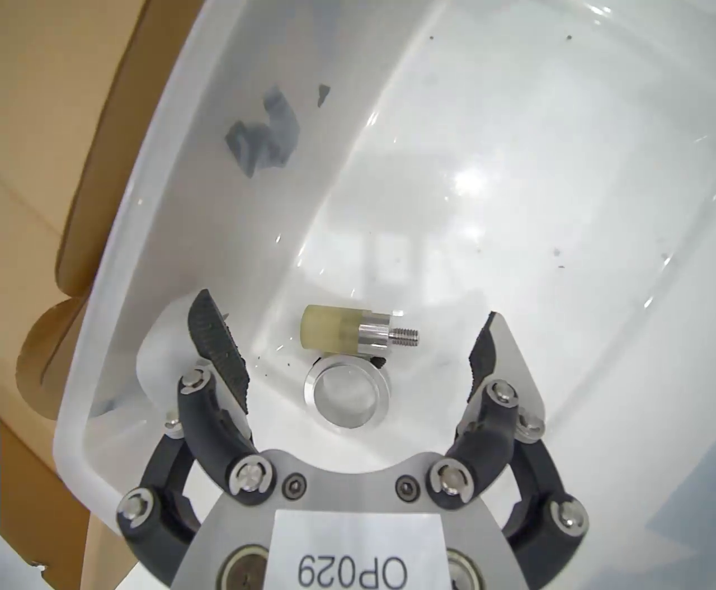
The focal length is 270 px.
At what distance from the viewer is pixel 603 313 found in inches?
5.34

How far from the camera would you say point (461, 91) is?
0.132m

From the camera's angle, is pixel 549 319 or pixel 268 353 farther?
pixel 268 353

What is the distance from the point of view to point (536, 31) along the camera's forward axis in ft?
0.397

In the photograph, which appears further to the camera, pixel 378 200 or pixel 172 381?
pixel 378 200

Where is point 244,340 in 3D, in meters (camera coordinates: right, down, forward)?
(-0.062, 0.026, 0.166)

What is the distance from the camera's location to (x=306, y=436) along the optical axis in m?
0.179

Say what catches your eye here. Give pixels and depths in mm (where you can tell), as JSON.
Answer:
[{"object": "short threaded stud", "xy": [353, 332], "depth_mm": 153}, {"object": "clear plastic bin", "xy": [184, 167]}, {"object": "metal ring", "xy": [346, 395]}]

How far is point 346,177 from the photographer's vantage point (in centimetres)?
14.8

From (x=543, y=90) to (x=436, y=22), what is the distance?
0.212 ft

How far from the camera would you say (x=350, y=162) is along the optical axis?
0.146 m

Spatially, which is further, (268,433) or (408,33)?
(268,433)

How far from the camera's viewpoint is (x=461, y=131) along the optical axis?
0.135 metres

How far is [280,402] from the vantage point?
0.178 meters

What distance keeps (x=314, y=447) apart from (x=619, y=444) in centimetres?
18.7

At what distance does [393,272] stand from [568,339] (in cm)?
10.2

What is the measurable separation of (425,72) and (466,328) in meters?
0.138

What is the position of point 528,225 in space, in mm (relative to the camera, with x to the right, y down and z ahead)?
(95, -38, 136)
